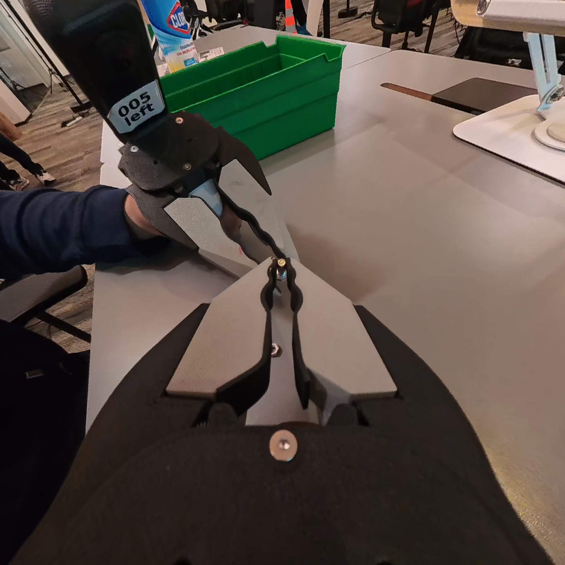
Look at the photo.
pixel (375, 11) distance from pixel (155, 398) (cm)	344.5
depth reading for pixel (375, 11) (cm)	220.0
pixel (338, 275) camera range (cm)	23.2
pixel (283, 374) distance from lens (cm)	18.7
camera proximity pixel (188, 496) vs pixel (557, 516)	pixel (188, 496)
